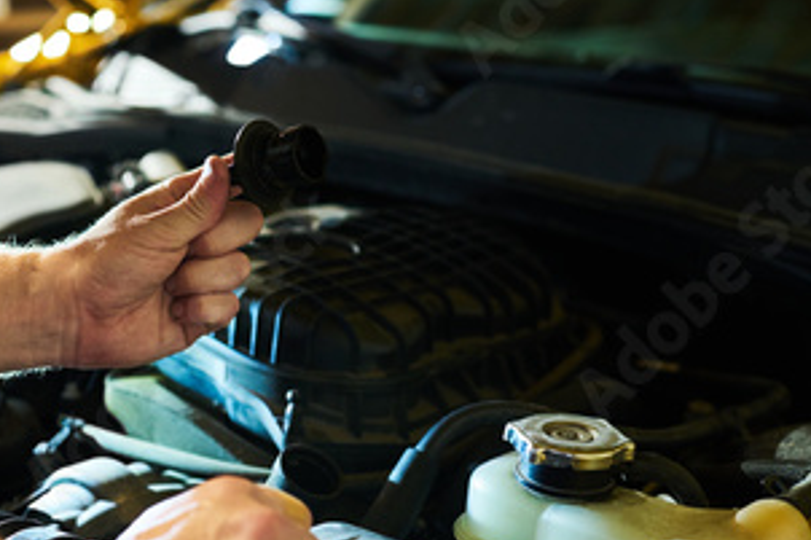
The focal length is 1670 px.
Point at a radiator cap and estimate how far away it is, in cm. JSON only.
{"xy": [567, 455], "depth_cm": 89.7}
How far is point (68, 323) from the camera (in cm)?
112.8
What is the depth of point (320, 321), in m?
1.098
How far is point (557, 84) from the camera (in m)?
1.355
